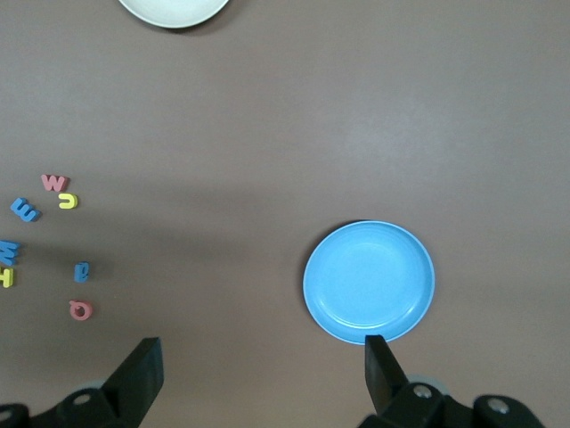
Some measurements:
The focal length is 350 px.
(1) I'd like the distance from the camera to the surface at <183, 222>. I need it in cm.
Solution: 53.8 cm
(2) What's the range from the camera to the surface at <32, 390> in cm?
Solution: 59.5 cm
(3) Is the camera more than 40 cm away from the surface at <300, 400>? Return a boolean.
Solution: true
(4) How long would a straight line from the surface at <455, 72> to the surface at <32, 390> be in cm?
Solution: 85.9 cm
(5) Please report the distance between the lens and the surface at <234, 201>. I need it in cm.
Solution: 53.1 cm
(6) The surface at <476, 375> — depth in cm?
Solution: 56.0 cm
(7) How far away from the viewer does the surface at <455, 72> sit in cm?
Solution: 48.8 cm
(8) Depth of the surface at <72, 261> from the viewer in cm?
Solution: 55.4 cm
